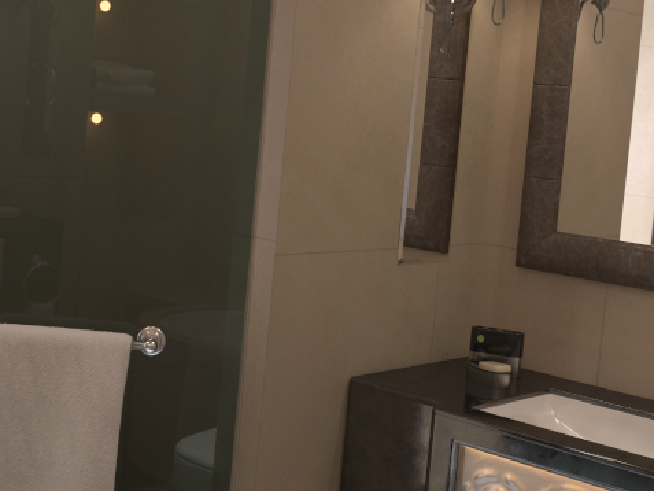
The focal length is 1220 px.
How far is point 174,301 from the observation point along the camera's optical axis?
18.4ft

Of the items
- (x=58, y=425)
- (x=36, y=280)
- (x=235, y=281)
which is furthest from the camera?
(x=36, y=280)

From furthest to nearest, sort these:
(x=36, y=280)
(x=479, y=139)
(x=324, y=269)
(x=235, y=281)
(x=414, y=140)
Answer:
(x=36, y=280) > (x=235, y=281) > (x=479, y=139) > (x=414, y=140) > (x=324, y=269)

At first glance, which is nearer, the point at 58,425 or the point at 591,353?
the point at 58,425

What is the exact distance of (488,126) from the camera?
3017 mm

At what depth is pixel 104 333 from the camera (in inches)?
95.9

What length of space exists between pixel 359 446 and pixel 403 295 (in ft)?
1.20

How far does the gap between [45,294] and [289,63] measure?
3397 mm

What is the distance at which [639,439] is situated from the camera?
2.67 metres

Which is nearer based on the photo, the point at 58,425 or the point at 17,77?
the point at 58,425

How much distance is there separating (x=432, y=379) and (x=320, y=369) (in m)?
0.29

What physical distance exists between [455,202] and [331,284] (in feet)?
1.57

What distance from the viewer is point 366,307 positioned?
2737mm

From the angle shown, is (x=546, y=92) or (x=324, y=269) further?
(x=546, y=92)

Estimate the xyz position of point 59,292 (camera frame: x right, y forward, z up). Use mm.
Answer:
(-1233, 5556, -219)

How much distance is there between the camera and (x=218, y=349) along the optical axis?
5552 mm

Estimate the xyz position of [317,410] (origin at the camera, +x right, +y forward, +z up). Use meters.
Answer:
(-0.02, 2.65, -0.35)

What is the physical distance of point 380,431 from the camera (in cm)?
266

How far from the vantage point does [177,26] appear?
5794 mm

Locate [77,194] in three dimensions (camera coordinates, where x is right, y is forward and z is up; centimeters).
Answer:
(-117, 563, 24)

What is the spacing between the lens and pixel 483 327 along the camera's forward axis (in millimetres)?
2914

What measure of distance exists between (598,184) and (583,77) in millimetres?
251

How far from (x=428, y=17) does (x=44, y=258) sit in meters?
3.26
